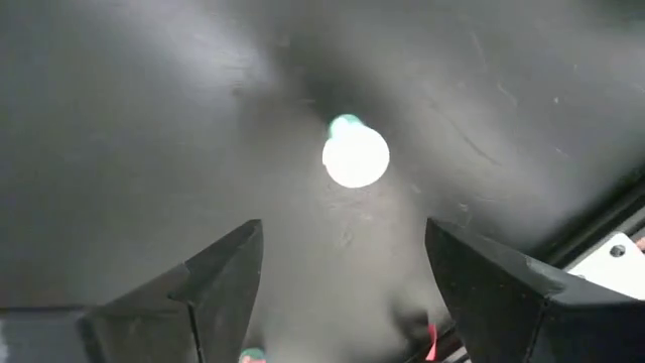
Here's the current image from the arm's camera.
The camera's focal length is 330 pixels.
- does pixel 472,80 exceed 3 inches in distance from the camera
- Yes
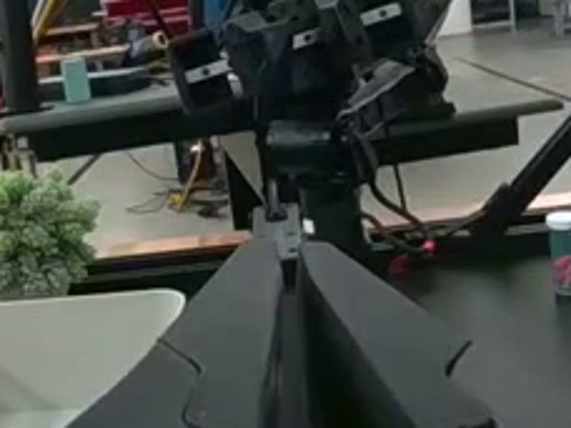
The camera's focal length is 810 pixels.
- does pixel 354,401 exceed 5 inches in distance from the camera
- No
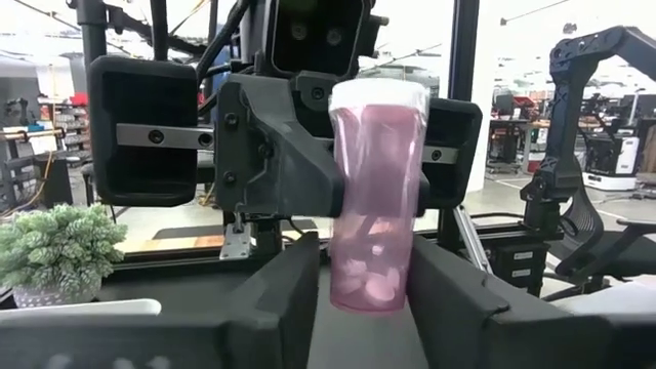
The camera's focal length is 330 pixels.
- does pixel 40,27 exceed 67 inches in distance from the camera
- Yes
